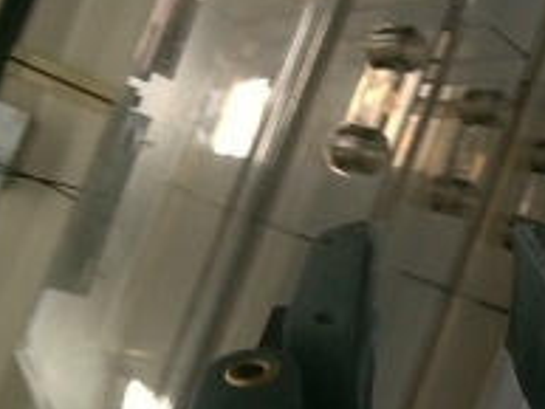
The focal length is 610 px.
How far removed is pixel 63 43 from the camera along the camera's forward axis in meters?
1.327

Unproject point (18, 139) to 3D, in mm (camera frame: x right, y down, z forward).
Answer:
(-492, -126, 1323)

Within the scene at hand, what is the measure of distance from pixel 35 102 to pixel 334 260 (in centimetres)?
133.9

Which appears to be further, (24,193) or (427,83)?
(24,193)

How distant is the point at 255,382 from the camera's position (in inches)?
2.77

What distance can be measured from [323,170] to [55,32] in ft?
4.240

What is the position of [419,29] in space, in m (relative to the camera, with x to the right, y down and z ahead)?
(0.036, -0.042, 0.146)

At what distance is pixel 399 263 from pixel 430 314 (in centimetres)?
2.1

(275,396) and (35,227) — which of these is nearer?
(275,396)

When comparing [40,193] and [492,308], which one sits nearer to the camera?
[492,308]

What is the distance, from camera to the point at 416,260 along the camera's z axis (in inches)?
6.31

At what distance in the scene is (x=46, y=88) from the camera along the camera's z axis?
1.330m

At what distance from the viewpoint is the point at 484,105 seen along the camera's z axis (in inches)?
6.32

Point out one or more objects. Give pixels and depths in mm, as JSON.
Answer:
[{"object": "round knobs", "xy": [357, 150], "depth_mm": 143}, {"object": "box", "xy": [252, 179], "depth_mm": 141}]

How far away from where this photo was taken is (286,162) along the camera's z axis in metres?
0.141

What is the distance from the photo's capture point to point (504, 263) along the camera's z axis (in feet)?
0.581

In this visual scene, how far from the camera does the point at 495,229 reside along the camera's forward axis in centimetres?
17.2

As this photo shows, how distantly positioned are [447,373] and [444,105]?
79 mm
